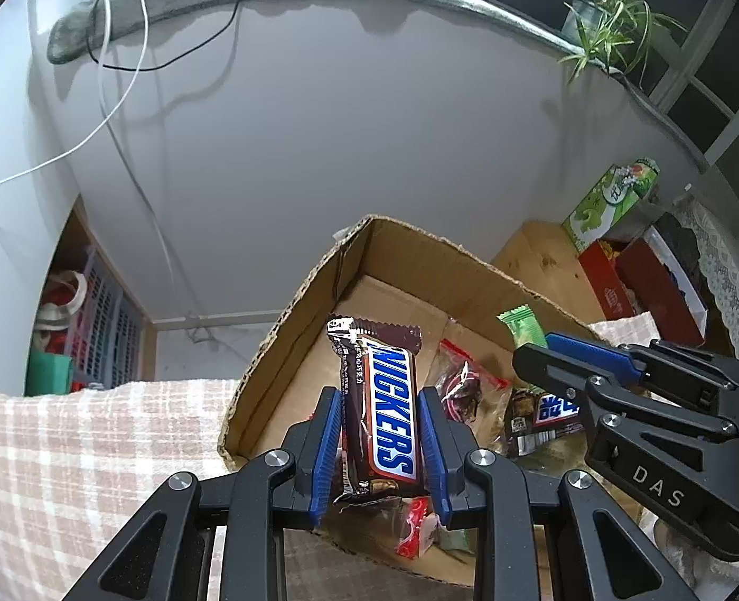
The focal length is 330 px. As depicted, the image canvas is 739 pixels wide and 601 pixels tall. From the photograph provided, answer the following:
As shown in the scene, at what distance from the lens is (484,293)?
212 mm

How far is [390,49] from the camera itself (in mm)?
343

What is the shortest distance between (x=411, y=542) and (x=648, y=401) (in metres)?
0.123

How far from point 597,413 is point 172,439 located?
22.1cm

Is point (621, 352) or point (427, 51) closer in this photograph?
point (621, 352)

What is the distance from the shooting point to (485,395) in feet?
0.616

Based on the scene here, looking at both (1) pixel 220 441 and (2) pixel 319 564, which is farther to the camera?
(2) pixel 319 564

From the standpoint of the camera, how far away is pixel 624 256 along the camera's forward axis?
23.04 inches

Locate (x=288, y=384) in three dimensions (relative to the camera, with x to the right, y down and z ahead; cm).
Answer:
(-5.0, 5.2, 19.3)

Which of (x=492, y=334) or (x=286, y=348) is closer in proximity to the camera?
(x=286, y=348)

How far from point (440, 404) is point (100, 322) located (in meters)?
0.719

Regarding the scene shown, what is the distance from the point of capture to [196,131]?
1.270ft

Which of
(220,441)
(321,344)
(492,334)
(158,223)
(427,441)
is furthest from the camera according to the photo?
(158,223)

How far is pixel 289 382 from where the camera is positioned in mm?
192

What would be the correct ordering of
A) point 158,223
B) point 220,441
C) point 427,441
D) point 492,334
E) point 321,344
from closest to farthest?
point 427,441 < point 220,441 < point 321,344 < point 492,334 < point 158,223

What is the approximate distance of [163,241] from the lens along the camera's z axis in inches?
21.89

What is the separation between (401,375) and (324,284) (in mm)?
84

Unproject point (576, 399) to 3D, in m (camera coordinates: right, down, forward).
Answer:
(0.085, 0.040, 0.109)

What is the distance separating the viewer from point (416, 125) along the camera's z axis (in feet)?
1.527

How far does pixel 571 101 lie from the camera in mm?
426

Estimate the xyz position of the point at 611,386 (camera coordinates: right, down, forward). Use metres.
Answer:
(0.094, 0.032, 0.097)

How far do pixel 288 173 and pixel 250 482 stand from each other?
52.0 centimetres

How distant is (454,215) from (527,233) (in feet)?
0.731
